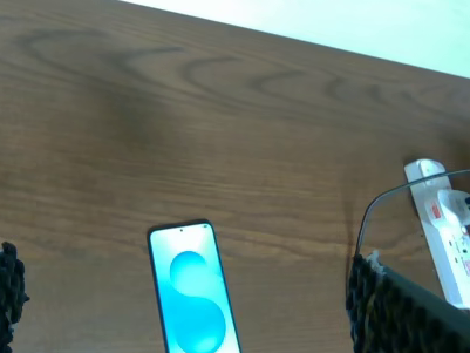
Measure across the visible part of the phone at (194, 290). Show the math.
Actual size ~ 7.5 cm
Edges: (158, 298), (226, 285)
Size in pixels = sqrt((226 - 158)**2 + (298 - 285)**2) = 69 px
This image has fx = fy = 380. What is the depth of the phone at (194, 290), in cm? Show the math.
Depth = focal length * actual size / size in pixels = 380 * 7.5 / 69 = 41.3 cm
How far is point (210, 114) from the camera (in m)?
0.506
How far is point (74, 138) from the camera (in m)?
0.428
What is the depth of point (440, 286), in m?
0.515
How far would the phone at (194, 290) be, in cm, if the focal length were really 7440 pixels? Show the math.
Depth = focal length * actual size / size in pixels = 7440 * 7.5 / 69 = 808.7 cm
